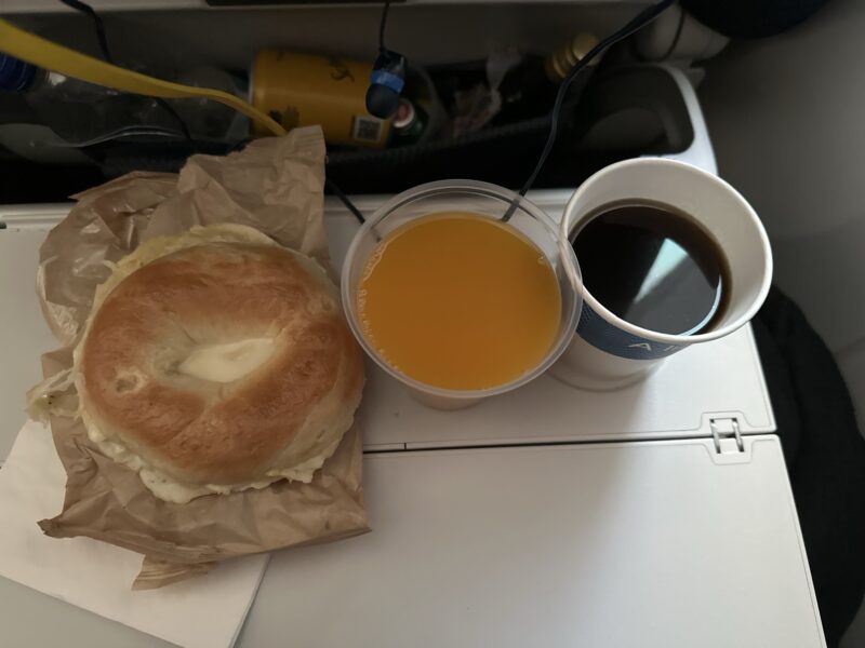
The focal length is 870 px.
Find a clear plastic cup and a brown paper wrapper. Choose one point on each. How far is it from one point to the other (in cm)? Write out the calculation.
Clear plastic cup: pixel (480, 206), depth ≈ 36.1 cm
Brown paper wrapper: pixel (66, 306), depth ≈ 34.5 cm
Offset across the image ≈ 17.1 cm
Depth offset = 36.1 − 34.5 = 1.6 cm
Total distance = √(offset across the image² + depth offset²) = √(17.1² + 1.6²) = 17.2 cm
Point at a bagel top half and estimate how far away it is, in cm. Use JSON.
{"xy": [217, 363], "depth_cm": 32.0}
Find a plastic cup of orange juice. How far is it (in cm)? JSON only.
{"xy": [461, 291], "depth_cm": 32.7}
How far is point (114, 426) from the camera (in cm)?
30.9
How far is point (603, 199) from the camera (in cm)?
33.4
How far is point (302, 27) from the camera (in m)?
0.406
